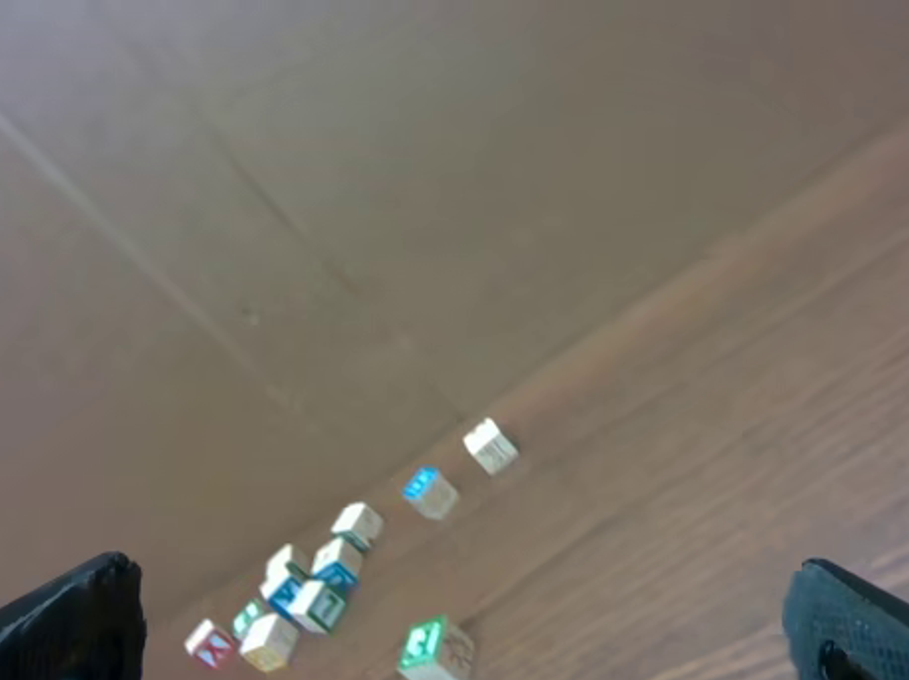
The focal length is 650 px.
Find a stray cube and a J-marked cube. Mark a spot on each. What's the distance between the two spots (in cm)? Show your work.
Stray cube: pixel (487, 443), depth ≈ 52.6 cm
J-marked cube: pixel (429, 492), depth ≈ 53.4 cm
Gap in the image plane ≈ 6.4 cm
Depth gap = 53.4 - 52.6 = 0.8 cm
Straight-line distance = √(gap in the image plane² + depth gap²) = √(6.4² + 0.8²) = 6.4 cm
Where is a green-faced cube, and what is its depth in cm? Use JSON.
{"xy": [318, 605], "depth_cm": 51.8}
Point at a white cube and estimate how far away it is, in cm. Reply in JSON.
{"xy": [358, 526], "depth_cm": 58.1}
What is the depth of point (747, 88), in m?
0.528
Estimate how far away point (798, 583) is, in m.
0.093
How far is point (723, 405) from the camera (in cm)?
41.5
